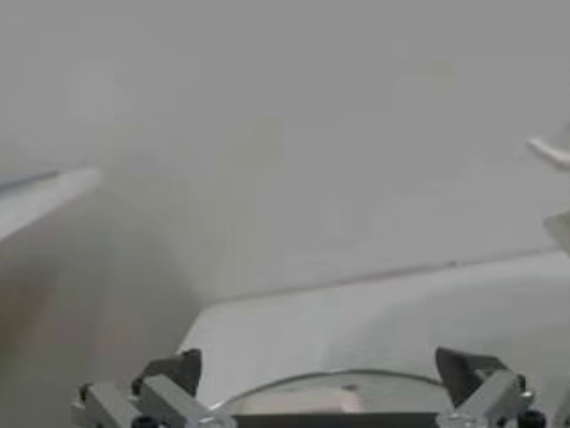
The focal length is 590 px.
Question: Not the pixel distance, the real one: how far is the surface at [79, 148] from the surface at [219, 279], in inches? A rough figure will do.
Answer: 10

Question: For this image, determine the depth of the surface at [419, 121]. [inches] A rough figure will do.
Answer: 27

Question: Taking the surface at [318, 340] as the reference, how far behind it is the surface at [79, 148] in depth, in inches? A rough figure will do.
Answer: 5

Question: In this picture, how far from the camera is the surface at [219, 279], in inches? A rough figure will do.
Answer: 30

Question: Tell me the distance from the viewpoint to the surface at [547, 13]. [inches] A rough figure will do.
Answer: 25

